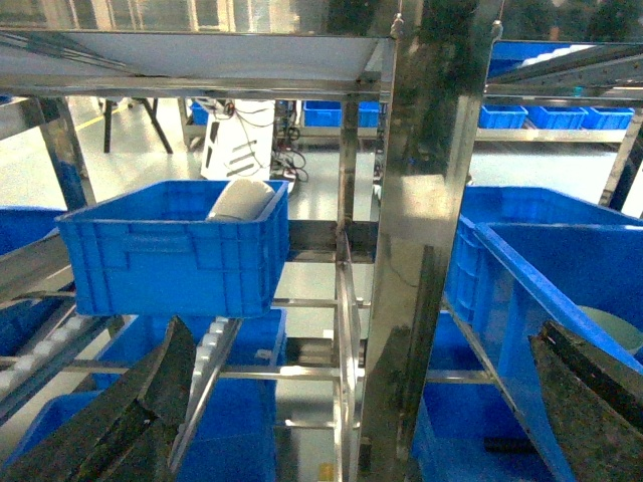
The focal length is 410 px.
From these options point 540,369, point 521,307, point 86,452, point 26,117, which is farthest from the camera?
point 26,117

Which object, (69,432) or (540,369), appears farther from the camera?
(540,369)

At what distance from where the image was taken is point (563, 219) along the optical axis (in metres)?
0.906

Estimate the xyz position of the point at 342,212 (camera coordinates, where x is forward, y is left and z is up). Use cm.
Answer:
(98.5, -2.5, 9.5)

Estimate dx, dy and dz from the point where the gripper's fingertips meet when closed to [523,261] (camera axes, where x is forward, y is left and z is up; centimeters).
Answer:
(35.7, -20.7, 1.2)

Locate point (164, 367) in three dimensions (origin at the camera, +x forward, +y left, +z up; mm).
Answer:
(81, 33, -23)

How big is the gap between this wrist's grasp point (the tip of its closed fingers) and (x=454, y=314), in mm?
614

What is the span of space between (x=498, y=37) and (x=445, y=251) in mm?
95

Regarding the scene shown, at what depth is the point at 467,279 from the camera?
623 mm

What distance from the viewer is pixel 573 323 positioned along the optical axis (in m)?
0.337

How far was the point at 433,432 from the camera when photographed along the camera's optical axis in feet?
2.879

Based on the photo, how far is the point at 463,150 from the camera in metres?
0.177

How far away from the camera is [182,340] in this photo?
3.57 inches

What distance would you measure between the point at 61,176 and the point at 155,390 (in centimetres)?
100.4

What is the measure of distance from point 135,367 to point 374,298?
15.8 cm

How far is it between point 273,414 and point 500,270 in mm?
636

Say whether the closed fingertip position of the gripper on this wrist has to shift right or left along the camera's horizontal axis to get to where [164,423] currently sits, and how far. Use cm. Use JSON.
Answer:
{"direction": "left", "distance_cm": 4.2}

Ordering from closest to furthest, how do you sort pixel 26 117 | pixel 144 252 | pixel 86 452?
pixel 86 452, pixel 144 252, pixel 26 117

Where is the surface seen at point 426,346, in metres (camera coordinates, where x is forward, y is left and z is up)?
(0.244, -0.057, -0.057)

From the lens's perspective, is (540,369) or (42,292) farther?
(42,292)

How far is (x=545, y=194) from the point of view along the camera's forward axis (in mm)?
962

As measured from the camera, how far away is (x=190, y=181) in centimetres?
94.4

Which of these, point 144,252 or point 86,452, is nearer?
point 86,452

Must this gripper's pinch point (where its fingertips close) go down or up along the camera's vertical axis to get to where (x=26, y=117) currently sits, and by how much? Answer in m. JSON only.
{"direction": "up", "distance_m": 0.280}

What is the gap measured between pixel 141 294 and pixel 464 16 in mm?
605

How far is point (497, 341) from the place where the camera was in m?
0.521

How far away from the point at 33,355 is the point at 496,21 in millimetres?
682
